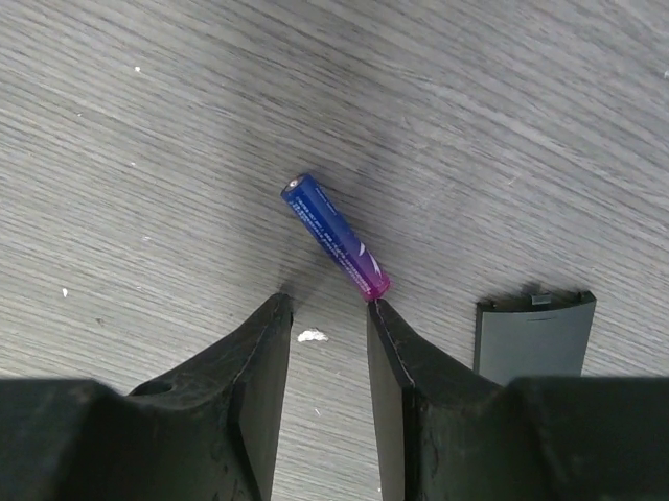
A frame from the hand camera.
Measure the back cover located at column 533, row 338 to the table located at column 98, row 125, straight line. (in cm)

about 15.0 centimetres

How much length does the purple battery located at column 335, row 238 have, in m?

about 0.046 metres

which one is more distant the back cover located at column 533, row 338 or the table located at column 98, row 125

the back cover

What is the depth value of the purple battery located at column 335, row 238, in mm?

about 133 millimetres

